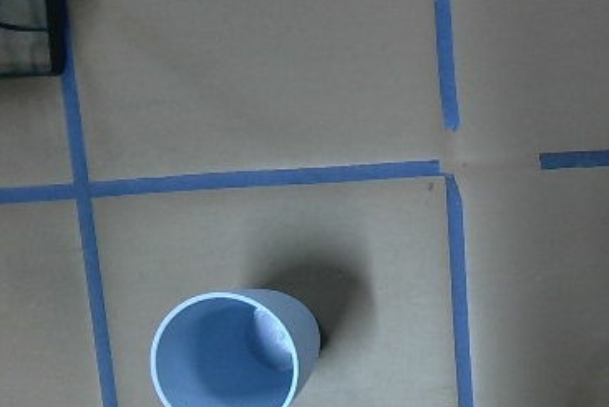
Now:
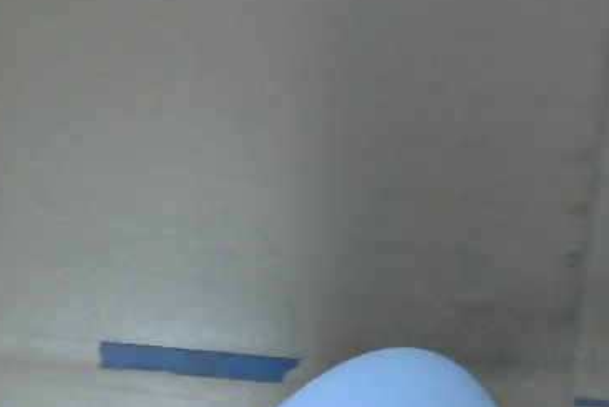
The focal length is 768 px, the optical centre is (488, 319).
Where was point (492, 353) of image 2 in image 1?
out of view
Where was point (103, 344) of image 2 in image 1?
[541, 154]
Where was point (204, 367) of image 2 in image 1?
[600, 161]
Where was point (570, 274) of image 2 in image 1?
out of view
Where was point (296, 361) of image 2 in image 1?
out of view
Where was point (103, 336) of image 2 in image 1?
[539, 148]
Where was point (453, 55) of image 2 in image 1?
out of view
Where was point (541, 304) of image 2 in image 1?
out of view
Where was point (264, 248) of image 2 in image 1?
out of view
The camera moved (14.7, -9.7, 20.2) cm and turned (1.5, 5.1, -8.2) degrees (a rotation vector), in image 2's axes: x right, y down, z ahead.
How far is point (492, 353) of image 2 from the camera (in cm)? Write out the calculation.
Same point in image 1: out of view, so can't triangulate
Depth by eye ≈ 29.5 cm
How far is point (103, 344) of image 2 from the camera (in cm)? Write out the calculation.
Same point in image 1: (541, 154)
Lens distortion: small
With the camera's turn undone = (541, 154) rotated by (-1.5, -5.1, 8.2) degrees = (494, 180)
Shift in x = 494 - 103 = 391 px
Pixels from centre = 494 - 488 = 6 px
Depth = (focal length * move right - pixels from centre * move ahead) / shift = (768 * 14.7 - 6 * 20.2) / 391 = (11289.6 - 121.2) / 391 = 11168.4 / 391 = 28.6 cm
